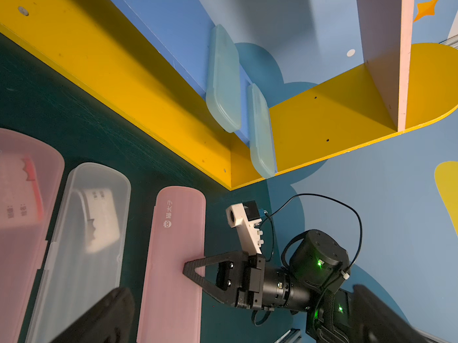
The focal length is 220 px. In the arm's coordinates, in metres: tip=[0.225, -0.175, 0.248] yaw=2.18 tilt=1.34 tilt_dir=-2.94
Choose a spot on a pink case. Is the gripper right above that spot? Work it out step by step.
Pink case: pixel (172, 295)
Going straight down, the gripper lands at: (14, 315)
Gap right in the image ≈ 0.141 m
Gap up in the image ≈ 0.027 m
Image right, in the arm's axes = (cos(yaw), sin(yaw)) = (cos(2.18), sin(2.18)) = (-0.572, 0.820)
Image up, in the arm's axes = (-sin(yaw), cos(yaw)) = (-0.820, -0.572)
Move = gap right × image right + gap up × image up = 0.141 × (-0.572, 0.820) + 0.027 × (-0.820, -0.572) = (-0.103, 0.100) m
New position = tip + move = (0.225, -0.175) + (-0.103, 0.100) = (0.122, -0.075) m
Distance to move = √((-0.103)² + 0.100²) = 0.144 m
Lined up (within 0.02 m)? 0.144 ≥ 0.02, so no
